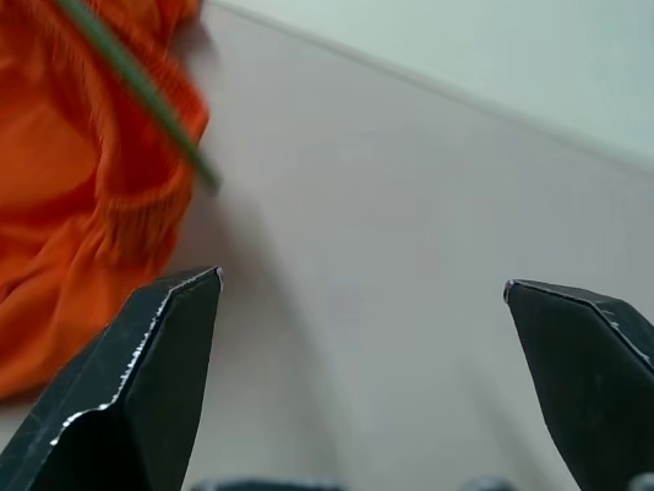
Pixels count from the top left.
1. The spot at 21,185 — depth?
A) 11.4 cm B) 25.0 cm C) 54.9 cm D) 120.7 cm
B)
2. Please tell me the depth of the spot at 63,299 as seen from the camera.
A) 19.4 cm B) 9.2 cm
A)
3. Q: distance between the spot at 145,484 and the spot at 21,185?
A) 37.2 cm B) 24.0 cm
B)
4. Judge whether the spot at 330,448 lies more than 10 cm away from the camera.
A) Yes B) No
A)
